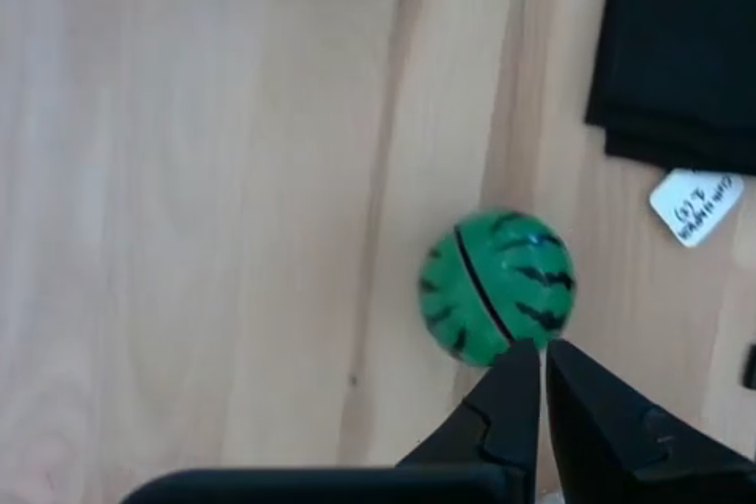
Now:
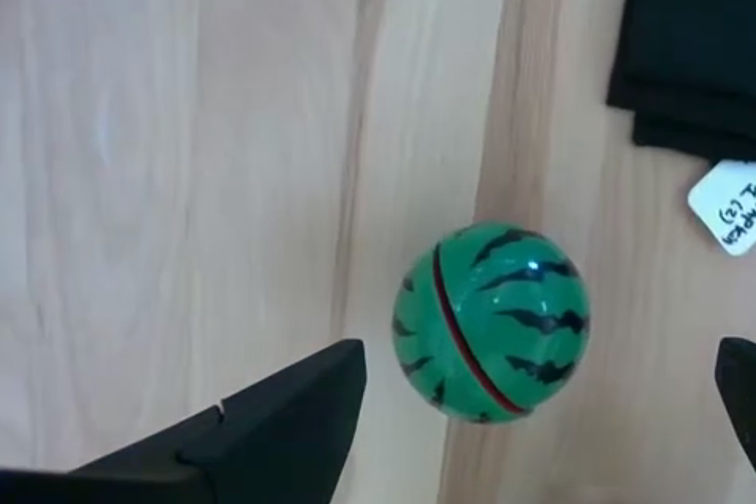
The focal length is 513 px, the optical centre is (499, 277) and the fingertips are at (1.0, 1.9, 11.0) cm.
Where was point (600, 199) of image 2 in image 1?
[580, 198]
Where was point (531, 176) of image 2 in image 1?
[524, 179]
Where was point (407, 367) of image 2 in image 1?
[431, 319]
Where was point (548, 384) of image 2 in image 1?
[547, 330]
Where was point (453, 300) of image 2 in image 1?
[474, 260]
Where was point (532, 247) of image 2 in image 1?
[532, 223]
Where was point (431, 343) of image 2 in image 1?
[453, 296]
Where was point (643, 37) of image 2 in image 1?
[613, 72]
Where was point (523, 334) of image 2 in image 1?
[529, 285]
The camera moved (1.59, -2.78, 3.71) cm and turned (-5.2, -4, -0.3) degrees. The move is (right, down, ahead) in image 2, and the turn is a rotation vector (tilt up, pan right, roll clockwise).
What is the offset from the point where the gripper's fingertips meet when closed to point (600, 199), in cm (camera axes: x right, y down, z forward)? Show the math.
Same point in image 1: (580, 198)
Lens distortion: small
Corrected for the turn = (580, 198) rotated by (5.2, 4, 0.3) degrees = (620, 149)
Shift in y = 149 − 199 = -50 px
Pixels from centre = 149 − 277 = -128 px
Depth = (focal length × move down − pixels from centre × move ahead) ÷ shift = (513 × (-2.78) − (-128) × 3.71) ÷ (-50) = (-1426.14 − (-474.88)) ÷ (-50) = -951.26 ÷ (-50) = 19.0 cm
Right of the camera = (x − centre x) × depth ÷ focal length = (600 − 499) × 19.0 ÷ 513 = 3.7 cm
Down from the camera = (y − centre y) × depth ÷ focal length = (199 − 277) × 19.0 ÷ 513 = -2.9 cm
Offset = (right, down, depth) − fingertips = (3.7, -2.9, 19.0) − (1.0, 1.9, 11.0) = (2.7, -4.8, 8.0) cm
Between the fingers? no
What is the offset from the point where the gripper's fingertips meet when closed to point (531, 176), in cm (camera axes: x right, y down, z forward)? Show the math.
Same point in image 1: (524, 179)
Lens distortion: small
Corrected for the turn = (524, 179) rotated by (5.2, 4, 0.3) degrees = (562, 129)
Shift in y = 129 − 176 = -47 px
Pixels from centre = 129 − 277 = -148 px
Depth = (focal length × move down − pixels from centre × move ahead) ÷ shift = (513 × (-2.78) − (-148) × 3.71) ÷ (-47) = (-1426.14 − (-549.08)) ÷ (-47) = -877.06 ÷ (-47) = 18.7 cm
Right of the camera = (x − centre x) × depth ÷ focal length = (531 − 499) × 18.7 ÷ 513 = 1.2 cm
Down from the camera = (y − centre y) × depth ÷ focal length = (176 − 277) × 18.7 ÷ 513 = -3.7 cm
Offset = (right, down, depth) − fingertips = (1.2, -3.7, 18.7) − (1.0, 1.9, 11.0) = (0.2, -5.6, 7.7) cm
Between the fingers? no
